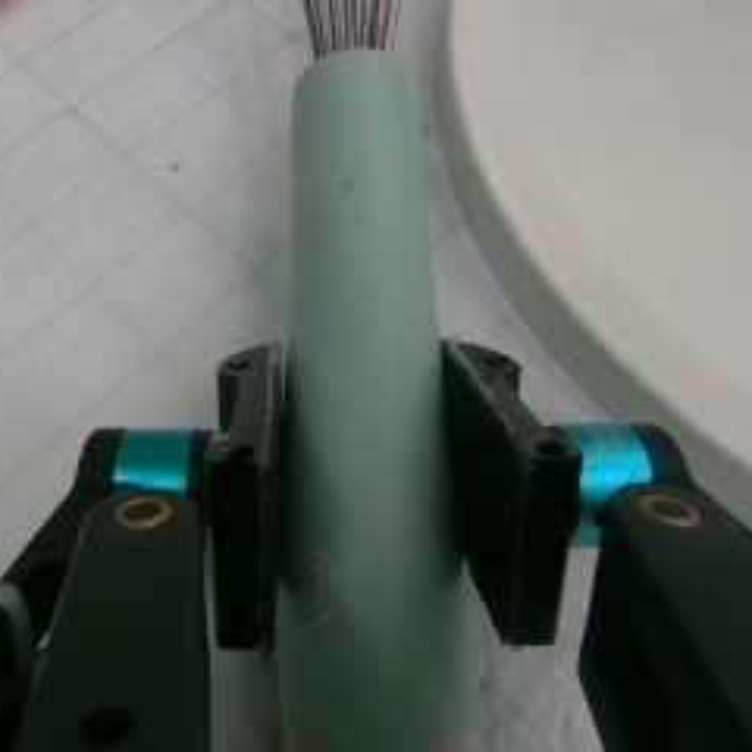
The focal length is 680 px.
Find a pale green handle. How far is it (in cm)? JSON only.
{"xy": [371, 681], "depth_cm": 7.3}
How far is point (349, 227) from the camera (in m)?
0.092
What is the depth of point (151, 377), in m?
0.120
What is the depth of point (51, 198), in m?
0.136
